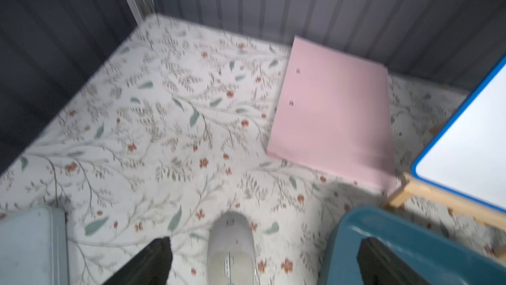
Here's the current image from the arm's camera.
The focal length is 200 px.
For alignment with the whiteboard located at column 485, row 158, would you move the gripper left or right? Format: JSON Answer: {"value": "right"}
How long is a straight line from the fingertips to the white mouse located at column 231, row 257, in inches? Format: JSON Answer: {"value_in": 7.3}
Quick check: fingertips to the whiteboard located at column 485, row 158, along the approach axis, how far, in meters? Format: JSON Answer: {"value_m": 0.139}
